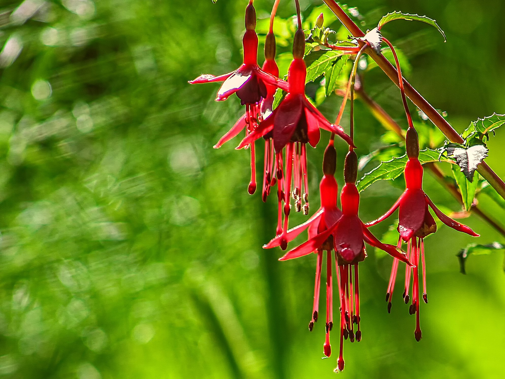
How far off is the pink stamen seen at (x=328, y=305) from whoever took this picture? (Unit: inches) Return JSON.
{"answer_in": 6.6}

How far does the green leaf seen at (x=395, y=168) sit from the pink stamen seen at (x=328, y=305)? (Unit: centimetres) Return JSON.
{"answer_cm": 3.8}

